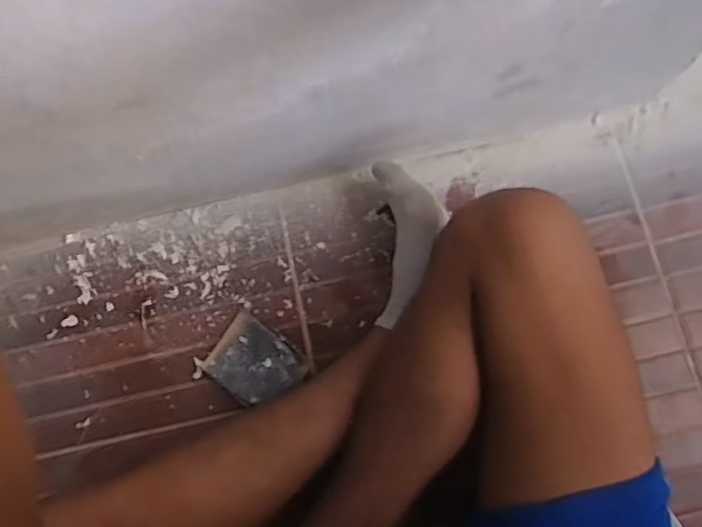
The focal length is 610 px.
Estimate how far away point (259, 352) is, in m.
0.648
